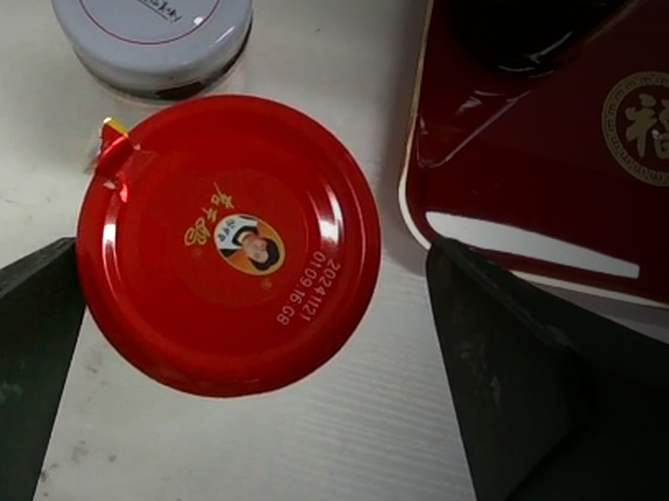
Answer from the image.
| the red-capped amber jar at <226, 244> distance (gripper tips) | 1.8 cm |
